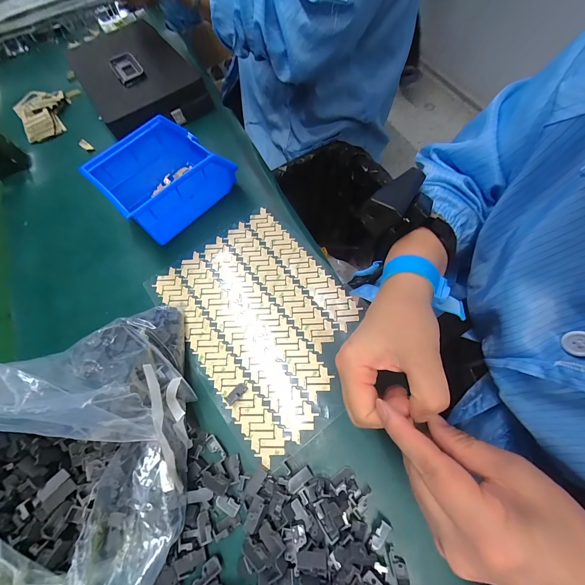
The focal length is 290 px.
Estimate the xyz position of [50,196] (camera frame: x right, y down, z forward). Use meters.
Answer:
(-0.344, -0.136, 0.405)

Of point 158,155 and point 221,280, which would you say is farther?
point 158,155

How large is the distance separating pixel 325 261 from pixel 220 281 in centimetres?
12.2

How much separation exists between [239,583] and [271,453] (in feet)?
0.304

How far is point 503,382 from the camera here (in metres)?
0.248

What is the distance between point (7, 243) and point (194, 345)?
30.8cm

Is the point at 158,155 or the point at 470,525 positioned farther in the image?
the point at 158,155

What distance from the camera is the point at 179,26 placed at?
2.902ft

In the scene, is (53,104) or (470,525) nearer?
(470,525)

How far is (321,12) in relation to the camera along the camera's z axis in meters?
0.342

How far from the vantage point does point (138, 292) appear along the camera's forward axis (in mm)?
337

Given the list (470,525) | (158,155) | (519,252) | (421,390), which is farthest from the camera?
(158,155)

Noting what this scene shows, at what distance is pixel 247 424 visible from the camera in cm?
26.6

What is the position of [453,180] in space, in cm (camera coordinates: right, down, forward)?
(14.7, -10.2, 26.1)

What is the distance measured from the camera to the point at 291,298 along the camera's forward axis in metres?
0.314

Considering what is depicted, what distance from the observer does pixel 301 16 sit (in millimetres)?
350

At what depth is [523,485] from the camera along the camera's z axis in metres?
0.147

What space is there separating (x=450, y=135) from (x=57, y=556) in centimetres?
192.3

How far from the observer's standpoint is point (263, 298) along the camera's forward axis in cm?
31.8

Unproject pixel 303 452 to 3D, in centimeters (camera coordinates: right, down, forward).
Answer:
(0.9, 14.2, 25.2)

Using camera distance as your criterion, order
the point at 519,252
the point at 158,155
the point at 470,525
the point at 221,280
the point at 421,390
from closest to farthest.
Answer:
the point at 470,525 → the point at 421,390 → the point at 519,252 → the point at 221,280 → the point at 158,155

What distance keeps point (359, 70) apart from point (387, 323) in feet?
1.699

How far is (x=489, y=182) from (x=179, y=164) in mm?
376
